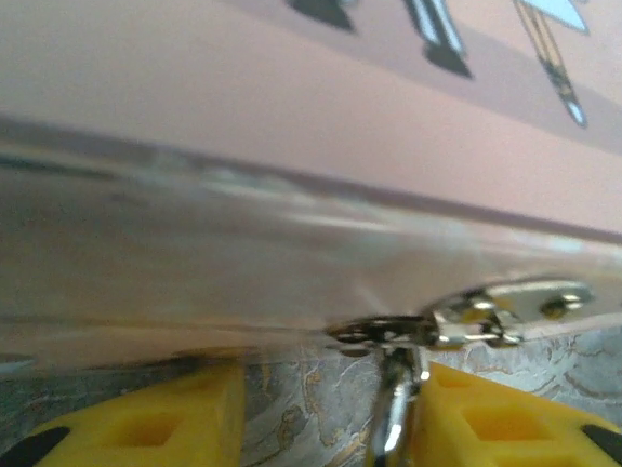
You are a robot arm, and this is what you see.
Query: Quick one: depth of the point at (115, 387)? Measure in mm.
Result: 91 millimeters from the camera.
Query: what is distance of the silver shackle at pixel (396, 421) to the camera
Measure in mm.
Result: Around 80 millimeters.
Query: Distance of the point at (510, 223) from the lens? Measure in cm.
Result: About 5.2 centimeters from the camera.
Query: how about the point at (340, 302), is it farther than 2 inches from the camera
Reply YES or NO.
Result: YES.
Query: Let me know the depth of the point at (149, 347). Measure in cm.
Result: Close to 7.6 centimeters.
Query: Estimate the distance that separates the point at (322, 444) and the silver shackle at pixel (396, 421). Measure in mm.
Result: Around 38 millimeters.
